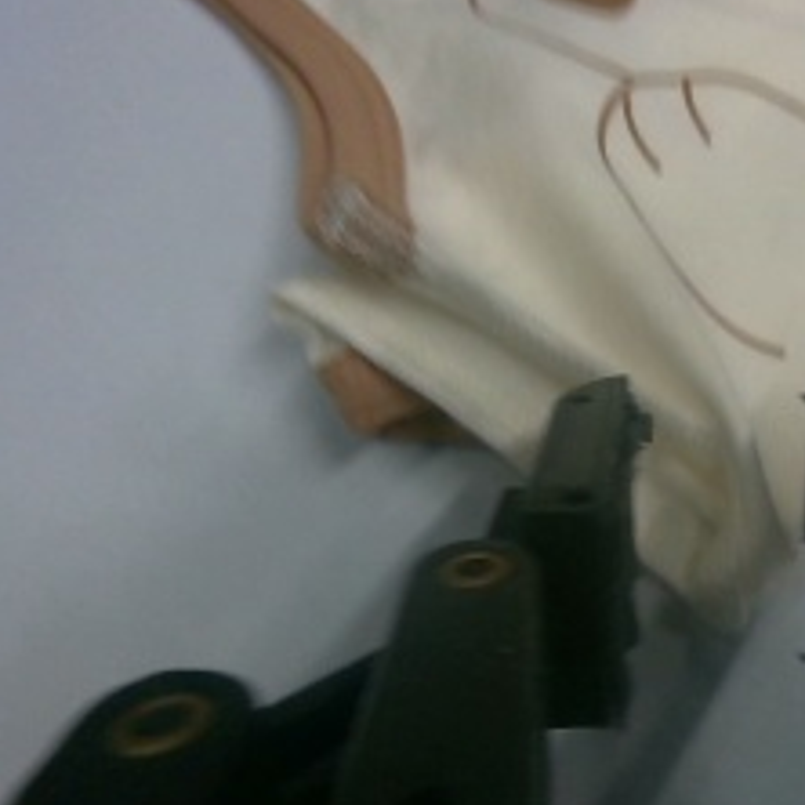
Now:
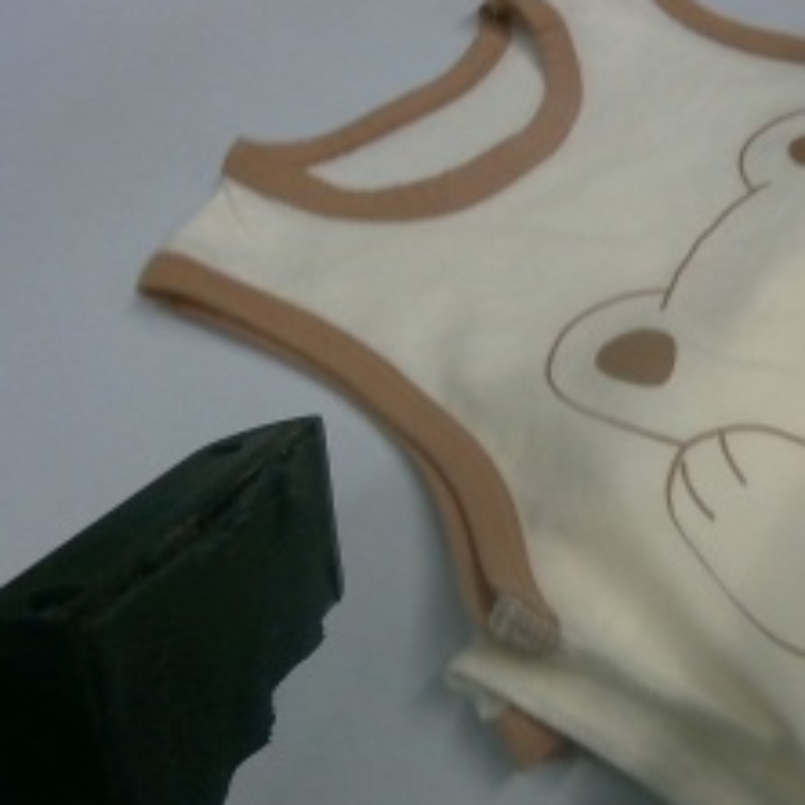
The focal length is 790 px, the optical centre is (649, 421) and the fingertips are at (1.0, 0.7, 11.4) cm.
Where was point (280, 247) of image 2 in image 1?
out of view
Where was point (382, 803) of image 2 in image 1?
[175, 460]
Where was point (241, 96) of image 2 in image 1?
out of view
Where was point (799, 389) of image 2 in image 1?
[798, 44]
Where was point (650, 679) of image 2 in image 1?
[534, 324]
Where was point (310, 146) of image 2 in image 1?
out of view
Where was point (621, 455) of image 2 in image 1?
[547, 77]
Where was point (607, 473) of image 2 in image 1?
[524, 97]
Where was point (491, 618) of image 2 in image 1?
[321, 218]
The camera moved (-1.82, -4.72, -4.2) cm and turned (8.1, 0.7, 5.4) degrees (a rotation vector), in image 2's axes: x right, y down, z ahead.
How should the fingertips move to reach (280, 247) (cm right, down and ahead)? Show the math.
In image 1: out of view, so can't triangulate
Estimated depth: about 21.9 cm
Right of the camera = (x - centre x) * depth / focal length = (280 - 649) * 21.9 / 790 = -10.2 cm
Down from the camera = (y - centre y) * depth / focal length = (247 - 421) * 21.9 / 790 = -4.8 cm
Offset = (right, down, depth) - fingertips = (-10.2, -4.8, 21.9) - (1.0, 0.7, 11.4) = (-11.2, -5.5, 10.5) cm
Between the fingers? no
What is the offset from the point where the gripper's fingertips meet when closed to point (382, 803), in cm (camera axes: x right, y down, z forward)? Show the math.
In image 1: (175, 460)
Lens distortion: small
Without the rotation = (175, 460) rotated by (-8.1, -0.7, -5.4) degrees = (163, 621)
Disparity in x = 163 - 382 = -219 px
Pixels from centre = 163 - 649 = -486 px
Depth = (focal length * move right - pixels from centre * move ahead) / disparity = (790 * (-1.82) - (-486) * (-4.2)) / (-219) = (-1437.8 - 2041.2) / (-219) = -3479 / (-219) = 15.9 cm
Right of the camera = (x - centre x) * depth / focal length = (382 - 649) * 15.9 / 790 = -5.4 cm
Down from the camera = (y - centre y) * depth / focal length = (803 - 421) * 15.9 / 790 = 7.7 cm
Offset = (right, down, depth) - fingertips = (-5.4, 7.7, 15.9) - (1.0, 0.7, 11.4) = (-6.4, 7.0, 4.5) cm
Between the fingers? no
